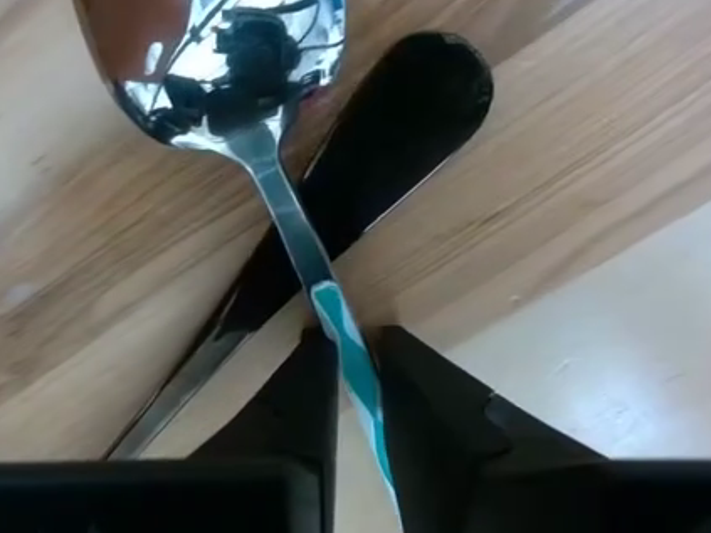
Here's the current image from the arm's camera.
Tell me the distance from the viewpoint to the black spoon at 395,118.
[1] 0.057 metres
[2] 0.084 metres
[2]

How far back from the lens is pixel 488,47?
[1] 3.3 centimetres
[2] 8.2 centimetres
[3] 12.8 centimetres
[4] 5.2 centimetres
[2]

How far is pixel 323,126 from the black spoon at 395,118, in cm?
1.1 centimetres

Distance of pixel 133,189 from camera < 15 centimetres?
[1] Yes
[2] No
[1]

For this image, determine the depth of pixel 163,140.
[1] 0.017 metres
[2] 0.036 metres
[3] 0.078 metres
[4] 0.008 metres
[3]

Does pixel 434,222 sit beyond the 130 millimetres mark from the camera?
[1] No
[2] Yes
[1]

